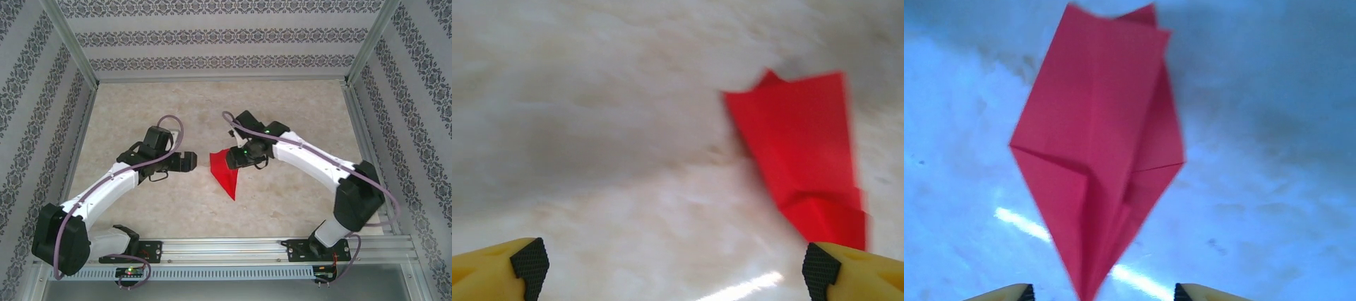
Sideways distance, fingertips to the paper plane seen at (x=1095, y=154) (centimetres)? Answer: 0.5 cm to the left
